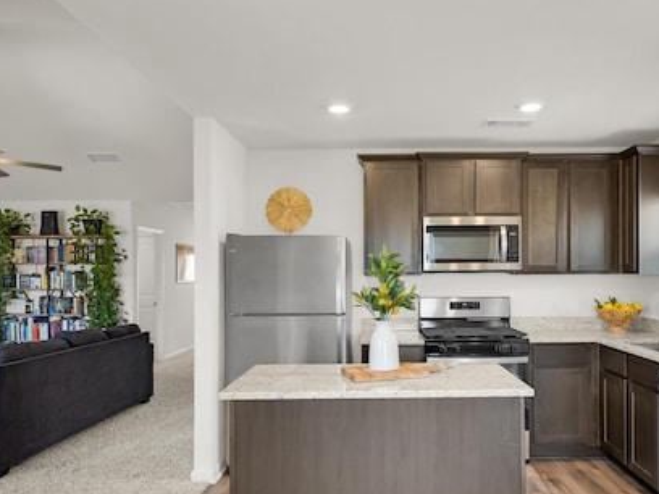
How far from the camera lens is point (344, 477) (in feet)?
7.18

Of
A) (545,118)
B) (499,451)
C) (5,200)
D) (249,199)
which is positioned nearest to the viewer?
(499,451)

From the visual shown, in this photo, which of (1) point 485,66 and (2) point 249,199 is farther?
(2) point 249,199

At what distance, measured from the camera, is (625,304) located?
4.19 metres

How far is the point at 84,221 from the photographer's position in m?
7.75

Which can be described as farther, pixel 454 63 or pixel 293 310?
pixel 293 310

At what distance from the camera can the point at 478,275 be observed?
179 inches

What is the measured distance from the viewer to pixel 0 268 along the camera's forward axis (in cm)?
783

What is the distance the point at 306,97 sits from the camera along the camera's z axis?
3.36 metres

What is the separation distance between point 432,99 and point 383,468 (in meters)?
2.13

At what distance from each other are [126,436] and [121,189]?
407 centimetres

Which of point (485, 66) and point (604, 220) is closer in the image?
point (485, 66)

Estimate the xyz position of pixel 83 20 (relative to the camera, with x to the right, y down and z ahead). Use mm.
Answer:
(-1013, -940, 2489)

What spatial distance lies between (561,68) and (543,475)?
2.54 metres

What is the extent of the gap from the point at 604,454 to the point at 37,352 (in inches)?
163

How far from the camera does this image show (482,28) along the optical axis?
2.37 meters

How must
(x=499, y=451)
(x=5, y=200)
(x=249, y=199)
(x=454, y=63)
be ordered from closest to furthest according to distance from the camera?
(x=499, y=451) → (x=454, y=63) → (x=249, y=199) → (x=5, y=200)

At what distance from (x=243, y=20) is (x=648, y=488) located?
134 inches

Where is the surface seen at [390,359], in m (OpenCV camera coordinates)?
(0.27, 0.49, 2.37)

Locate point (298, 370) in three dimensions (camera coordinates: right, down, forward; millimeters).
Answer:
(-139, 576, 2576)

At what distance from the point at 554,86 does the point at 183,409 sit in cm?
444

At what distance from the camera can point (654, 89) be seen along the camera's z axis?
305cm

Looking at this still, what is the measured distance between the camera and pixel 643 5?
2.11m
